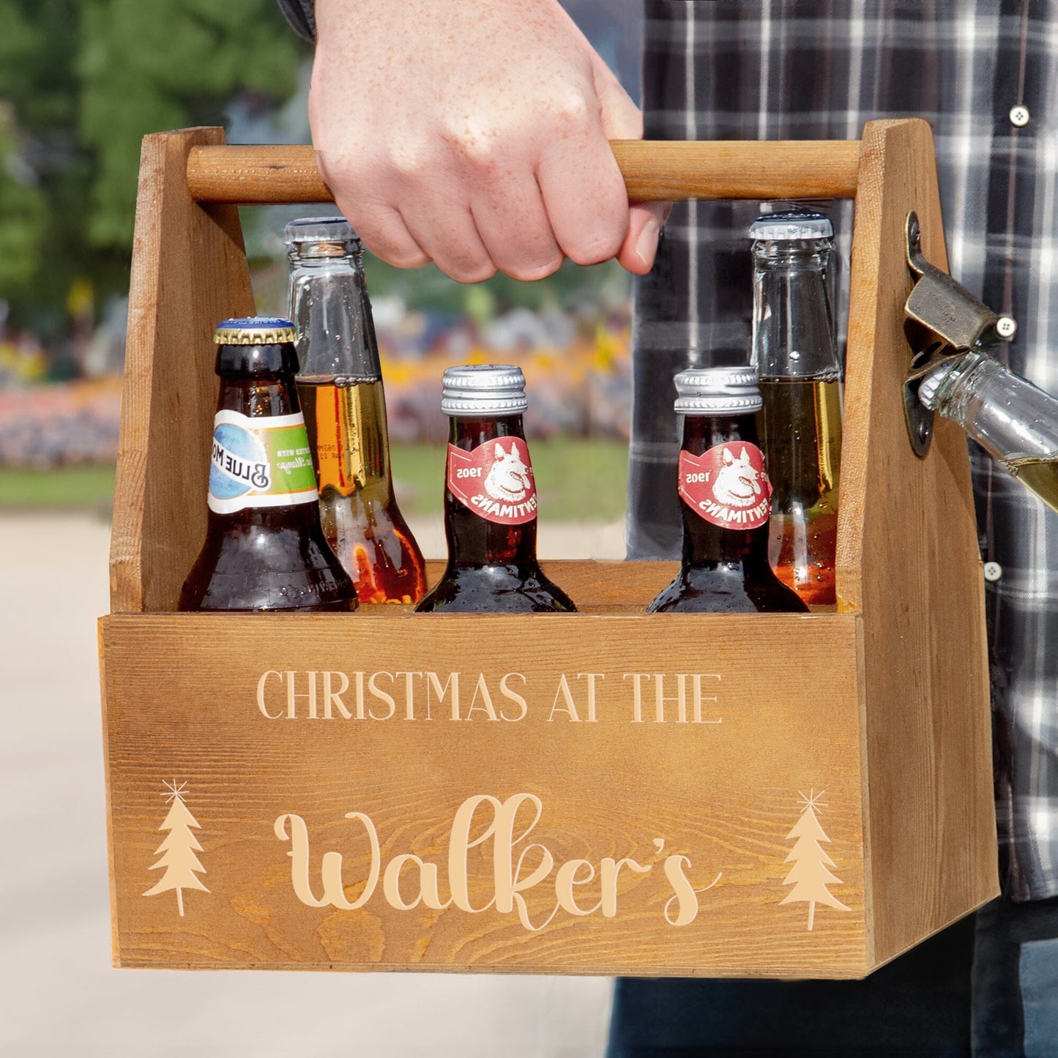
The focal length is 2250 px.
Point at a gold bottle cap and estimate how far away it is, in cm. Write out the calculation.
Pixel: (254, 332)
Endpoints: (213, 332), (295, 330)
Apparent span = sqrt((295 - 213)**2 + (332 - 330)**2) = 82 px
Actual span ~ 2.7 cm
Depth = focal length * actual span / apparent span = 2250 * 2.7 / 82 = 74.1 cm
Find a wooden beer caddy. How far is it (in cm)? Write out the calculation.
Pixel: (544, 711)
Endpoints: (106, 673), (982, 686)
Apparent span = sqrt((982 - 106)**2 + (686 - 673)**2) = 876 px
Actual span ~ 27.8 cm
Depth = focal length * actual span / apparent span = 2250 * 27.8 / 876 = 71.4 cm
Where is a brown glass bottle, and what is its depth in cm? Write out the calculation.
Pixel: (261, 487)
Endpoints: (251, 318), (270, 608)
Apparent span = sqrt((270 - 251)**2 + (608 - 318)**2) = 291 px
Actual span ~ 9.7 cm
Depth = focal length * actual span / apparent span = 2250 * 9.7 / 291 = 75.0 cm
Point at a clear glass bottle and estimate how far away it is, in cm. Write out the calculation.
Pixel: (800, 395)
Endpoints: (791, 211), (810, 601)
Apparent span = sqrt((810 - 791)**2 + (601 - 211)**2) = 390 px
Actual span ~ 13.7 cm
Depth = focal length * actual span / apparent span = 2250 * 13.7 / 390 = 79.0 cm
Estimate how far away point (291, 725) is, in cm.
71.4
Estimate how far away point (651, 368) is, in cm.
96.1
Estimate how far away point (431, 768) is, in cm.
70.9
